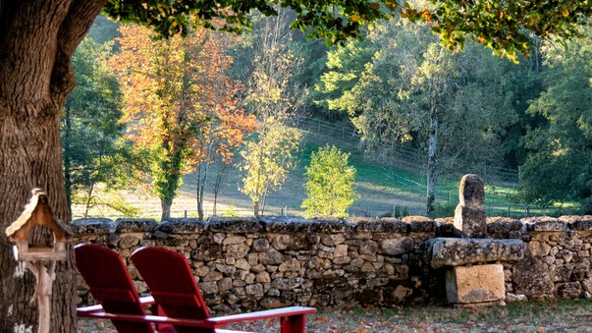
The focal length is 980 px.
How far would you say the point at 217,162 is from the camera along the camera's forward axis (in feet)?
136

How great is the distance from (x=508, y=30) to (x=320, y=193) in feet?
76.0

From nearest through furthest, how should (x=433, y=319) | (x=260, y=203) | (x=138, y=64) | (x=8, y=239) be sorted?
(x=8, y=239), (x=433, y=319), (x=138, y=64), (x=260, y=203)

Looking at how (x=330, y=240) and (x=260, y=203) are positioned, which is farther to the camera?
(x=260, y=203)

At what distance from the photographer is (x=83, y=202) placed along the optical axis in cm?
3284

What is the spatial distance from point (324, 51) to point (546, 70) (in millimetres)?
16055

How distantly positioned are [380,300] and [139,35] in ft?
69.6

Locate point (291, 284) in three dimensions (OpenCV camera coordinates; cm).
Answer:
(-5, 138, 1143)

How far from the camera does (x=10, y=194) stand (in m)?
5.71

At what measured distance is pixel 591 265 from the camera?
40.2 ft

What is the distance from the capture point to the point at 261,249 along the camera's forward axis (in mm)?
11371

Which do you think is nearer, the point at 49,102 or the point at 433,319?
the point at 49,102

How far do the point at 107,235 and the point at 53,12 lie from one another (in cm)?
581

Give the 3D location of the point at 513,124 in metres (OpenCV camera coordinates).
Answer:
(10.69, -2.08, 47.34)

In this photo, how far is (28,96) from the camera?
5.70m

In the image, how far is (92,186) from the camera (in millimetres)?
32899

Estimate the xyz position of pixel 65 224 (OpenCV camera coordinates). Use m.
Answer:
(-1.27, 0.32, 5.51)

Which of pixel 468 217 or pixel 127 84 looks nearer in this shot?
pixel 468 217

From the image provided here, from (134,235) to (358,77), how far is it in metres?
35.6

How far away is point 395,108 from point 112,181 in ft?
47.8

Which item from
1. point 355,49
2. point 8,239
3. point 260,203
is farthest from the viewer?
point 355,49

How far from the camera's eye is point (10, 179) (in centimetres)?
572

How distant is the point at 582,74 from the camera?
130 ft
